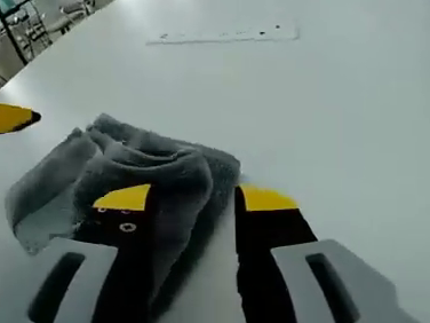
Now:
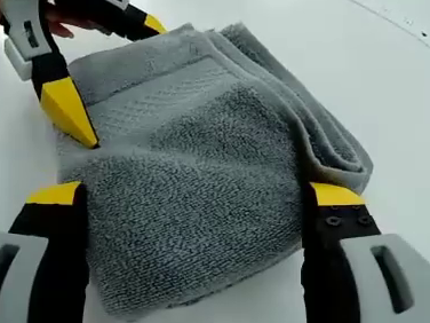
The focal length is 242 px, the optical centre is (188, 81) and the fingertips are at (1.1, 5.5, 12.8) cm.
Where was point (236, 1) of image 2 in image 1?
[105, 88]
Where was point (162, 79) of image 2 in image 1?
[75, 184]
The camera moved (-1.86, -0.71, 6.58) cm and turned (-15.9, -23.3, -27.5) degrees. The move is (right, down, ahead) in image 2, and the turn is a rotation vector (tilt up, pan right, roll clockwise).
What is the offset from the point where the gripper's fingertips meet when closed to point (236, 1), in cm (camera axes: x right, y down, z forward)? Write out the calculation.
Same point in image 1: (105, 88)
Lens distortion: too large to triangulate
Depth ~ 32.2 cm
Right of the camera ~ 6.6 cm
Down from the camera ~ -11.2 cm
Offset = (right, down, depth) - fingertips = (6.6, -11.2, 32.2) - (1.1, 5.5, 12.8) = (5.5, -16.7, 19.4) cm
Between the fingers? no
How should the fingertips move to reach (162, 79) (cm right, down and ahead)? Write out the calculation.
Same point in image 1: (75, 184)
Lens distortion: too large to triangulate
Depth ~ 18.2 cm
Right of the camera = (x - centre x) * depth / focal length = (162 - 188) * 18.2 / 242 = -2.0 cm
Down from the camera = (y - centre y) * depth / focal length = (79 - 81) * 18.2 / 242 = -0.2 cm
Offset = (right, down, depth) - fingertips = (-2.0, -0.2, 18.2) - (1.1, 5.5, 12.8) = (-3.1, -5.7, 5.4) cm
Between the fingers? no
